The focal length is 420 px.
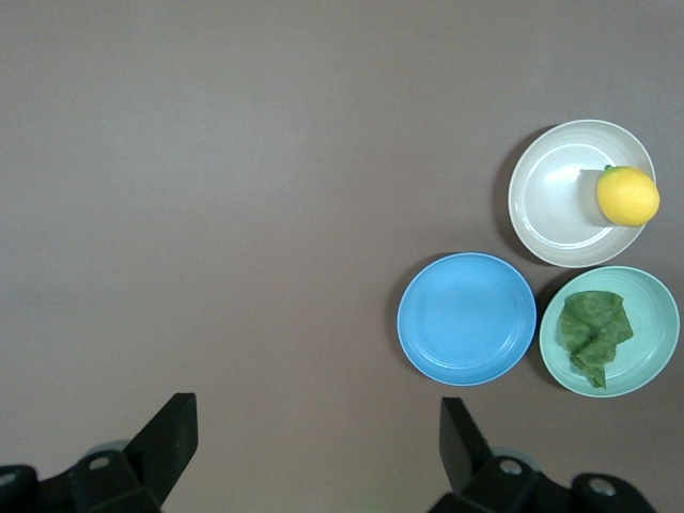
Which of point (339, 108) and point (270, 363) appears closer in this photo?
point (339, 108)

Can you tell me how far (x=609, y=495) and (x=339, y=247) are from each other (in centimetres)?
51.3

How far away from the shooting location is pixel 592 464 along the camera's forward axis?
0.649m

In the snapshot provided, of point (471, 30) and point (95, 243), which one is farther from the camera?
point (95, 243)

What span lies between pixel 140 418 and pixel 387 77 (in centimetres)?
63.2

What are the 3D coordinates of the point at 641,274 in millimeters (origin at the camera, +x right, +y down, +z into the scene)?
(411, 18, 569)

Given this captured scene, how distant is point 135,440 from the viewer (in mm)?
117

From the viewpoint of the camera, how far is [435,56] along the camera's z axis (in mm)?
547

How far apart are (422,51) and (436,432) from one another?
55.6 centimetres

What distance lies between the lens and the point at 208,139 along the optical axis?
1.874 ft

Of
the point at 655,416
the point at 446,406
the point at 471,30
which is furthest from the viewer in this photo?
the point at 655,416

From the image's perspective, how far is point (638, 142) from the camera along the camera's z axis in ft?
1.765

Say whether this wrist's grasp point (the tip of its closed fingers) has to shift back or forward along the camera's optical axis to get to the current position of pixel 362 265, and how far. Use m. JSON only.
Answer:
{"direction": "forward", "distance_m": 0.436}

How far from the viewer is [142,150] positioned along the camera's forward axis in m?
0.575

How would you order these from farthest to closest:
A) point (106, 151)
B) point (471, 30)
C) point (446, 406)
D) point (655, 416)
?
point (655, 416)
point (106, 151)
point (471, 30)
point (446, 406)

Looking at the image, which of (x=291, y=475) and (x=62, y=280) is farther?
(x=291, y=475)

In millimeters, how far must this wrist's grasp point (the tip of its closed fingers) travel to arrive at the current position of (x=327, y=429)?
524

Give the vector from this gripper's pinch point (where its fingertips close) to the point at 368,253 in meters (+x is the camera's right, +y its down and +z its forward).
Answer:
(0.043, -0.073, 0.433)

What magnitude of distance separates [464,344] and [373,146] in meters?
0.315

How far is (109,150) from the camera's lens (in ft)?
1.889

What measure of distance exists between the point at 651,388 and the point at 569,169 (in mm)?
363

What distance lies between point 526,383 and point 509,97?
41.6cm

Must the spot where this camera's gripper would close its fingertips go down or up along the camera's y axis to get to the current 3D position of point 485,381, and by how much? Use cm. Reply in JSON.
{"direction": "down", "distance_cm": 11.3}

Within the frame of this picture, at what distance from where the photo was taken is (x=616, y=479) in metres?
0.098

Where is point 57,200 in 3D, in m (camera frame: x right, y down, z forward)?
(-0.414, -0.087, 0.590)

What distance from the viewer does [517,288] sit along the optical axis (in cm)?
58.1

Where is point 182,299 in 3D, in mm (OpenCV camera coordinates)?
(-243, 57, 614)
